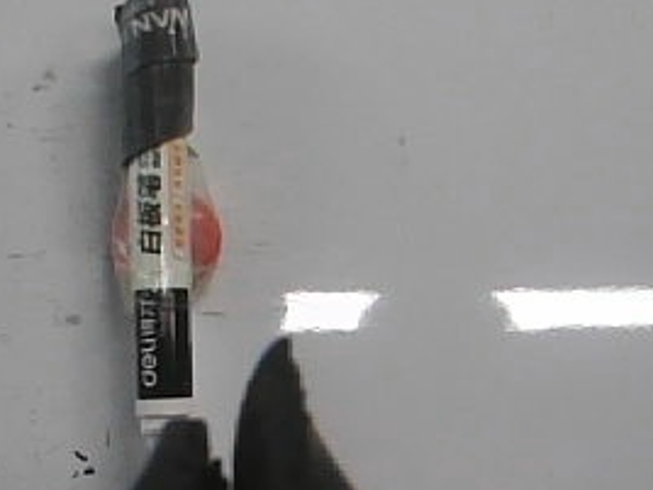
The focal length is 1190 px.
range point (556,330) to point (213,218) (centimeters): 10.1
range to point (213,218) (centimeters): 32.1
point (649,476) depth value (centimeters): 33.5
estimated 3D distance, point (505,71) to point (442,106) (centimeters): 2.1
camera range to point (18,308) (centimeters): 32.4
